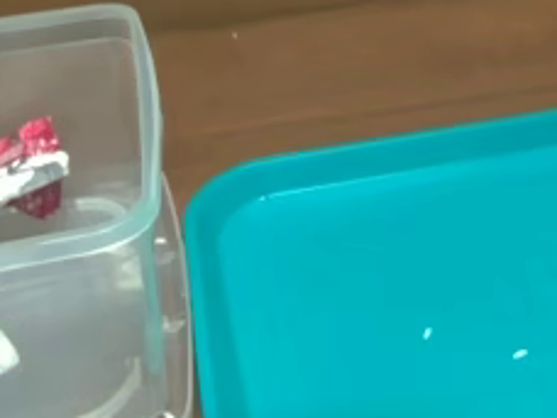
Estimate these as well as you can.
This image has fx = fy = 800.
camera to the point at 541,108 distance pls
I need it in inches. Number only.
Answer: 18.6
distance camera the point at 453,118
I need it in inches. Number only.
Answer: 18.5
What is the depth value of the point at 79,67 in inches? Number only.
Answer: 15.1
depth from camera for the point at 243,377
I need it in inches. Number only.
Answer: 12.7
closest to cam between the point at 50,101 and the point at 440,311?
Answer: point at 440,311
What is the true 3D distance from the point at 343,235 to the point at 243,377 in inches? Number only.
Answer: 3.7
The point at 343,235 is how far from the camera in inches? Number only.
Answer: 15.2
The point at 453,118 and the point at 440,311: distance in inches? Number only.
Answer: 6.5
